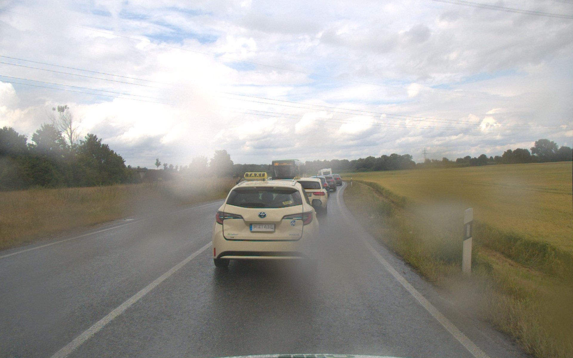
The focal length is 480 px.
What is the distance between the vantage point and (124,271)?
7.88 metres

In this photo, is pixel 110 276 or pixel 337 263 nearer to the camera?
pixel 110 276

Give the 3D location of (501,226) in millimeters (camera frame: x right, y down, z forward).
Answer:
(6900, 1584, 15790)

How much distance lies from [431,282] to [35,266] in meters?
6.47

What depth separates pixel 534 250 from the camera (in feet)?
42.2

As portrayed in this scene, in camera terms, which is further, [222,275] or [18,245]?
[18,245]

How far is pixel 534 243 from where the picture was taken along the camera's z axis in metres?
12.9

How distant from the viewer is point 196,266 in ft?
26.8

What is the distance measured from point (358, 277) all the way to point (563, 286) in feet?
17.5

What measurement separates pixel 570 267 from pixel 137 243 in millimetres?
9891

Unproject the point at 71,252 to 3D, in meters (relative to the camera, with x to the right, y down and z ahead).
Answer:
(-4.45, 1.47, 9.74)

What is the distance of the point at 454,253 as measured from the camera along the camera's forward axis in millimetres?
8226

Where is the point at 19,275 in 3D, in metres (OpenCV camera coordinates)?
(-4.24, 1.47, 7.52)

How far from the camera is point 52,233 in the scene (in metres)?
13.1

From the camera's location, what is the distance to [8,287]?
661 centimetres

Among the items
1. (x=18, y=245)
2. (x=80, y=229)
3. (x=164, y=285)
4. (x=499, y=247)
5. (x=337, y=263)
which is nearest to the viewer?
(x=164, y=285)

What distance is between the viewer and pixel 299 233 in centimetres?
715

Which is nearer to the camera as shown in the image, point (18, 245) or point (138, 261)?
point (138, 261)

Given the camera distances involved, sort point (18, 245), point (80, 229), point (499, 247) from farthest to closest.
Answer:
1. point (499, 247)
2. point (80, 229)
3. point (18, 245)

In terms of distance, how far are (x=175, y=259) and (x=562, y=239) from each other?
10240mm

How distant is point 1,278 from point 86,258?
1.68 meters

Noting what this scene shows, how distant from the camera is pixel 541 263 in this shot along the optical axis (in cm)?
1220

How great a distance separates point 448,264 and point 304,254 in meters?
2.46
